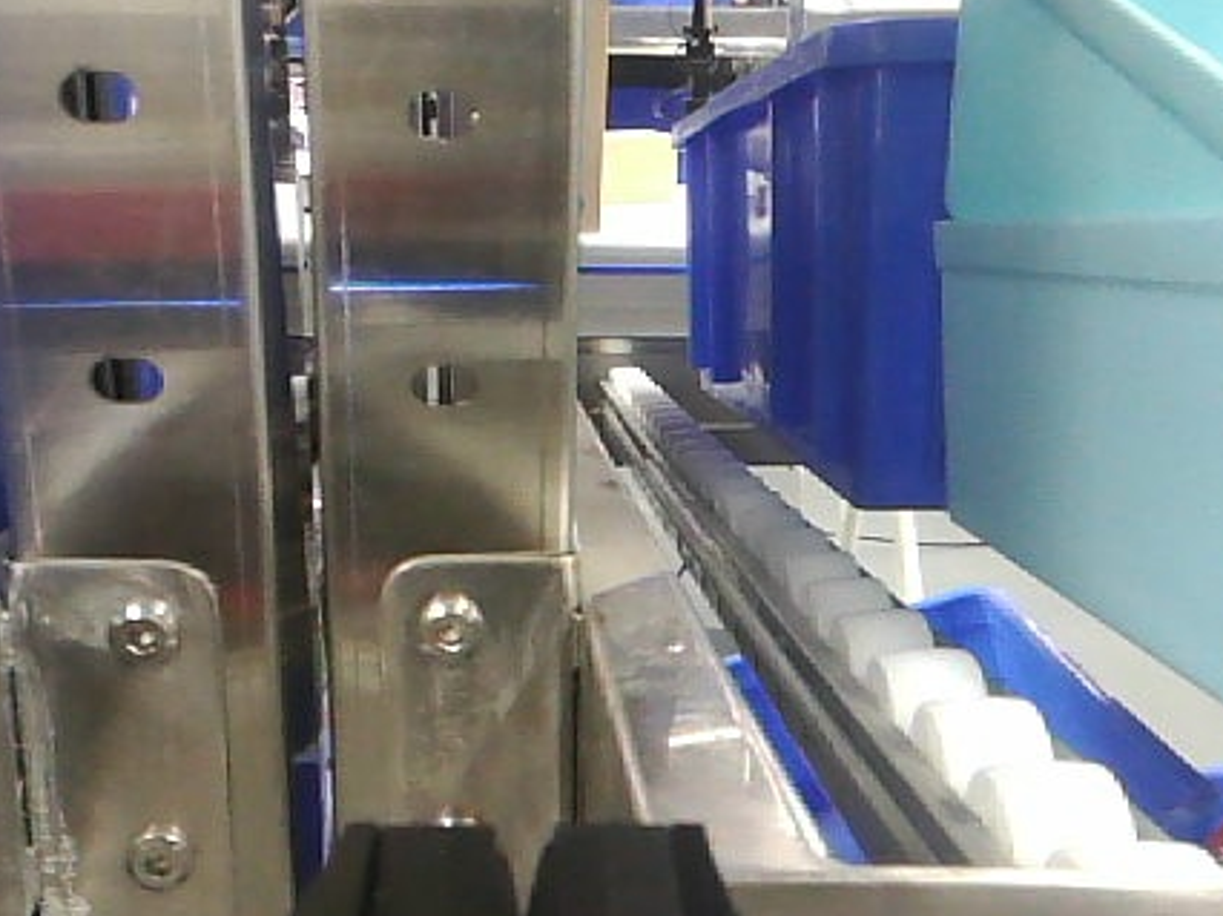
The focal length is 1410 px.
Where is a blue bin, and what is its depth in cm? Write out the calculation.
Location: (813, 279)
Edges: (808, 462), (816, 34)
Size in the image = √((816 - 808)² + (462 - 34)²) = 428 px
Actual size ≈ 17.3 cm
Depth = focal length · actual size / size in the image = 1410 · 17.3 / 428 = 57.0 cm
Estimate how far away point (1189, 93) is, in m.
0.286
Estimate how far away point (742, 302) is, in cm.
73.9
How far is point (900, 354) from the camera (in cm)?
48.9
